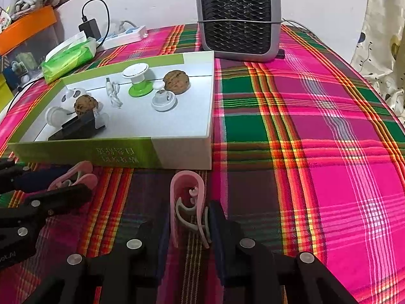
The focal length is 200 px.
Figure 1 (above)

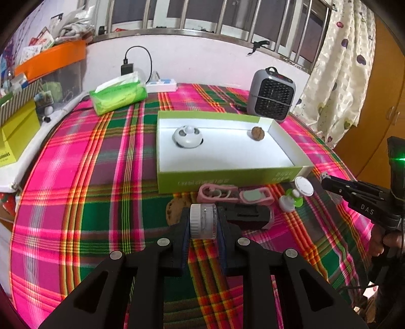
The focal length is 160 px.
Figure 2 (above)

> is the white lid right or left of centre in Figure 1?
left
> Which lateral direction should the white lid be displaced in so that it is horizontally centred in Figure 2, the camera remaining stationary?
left
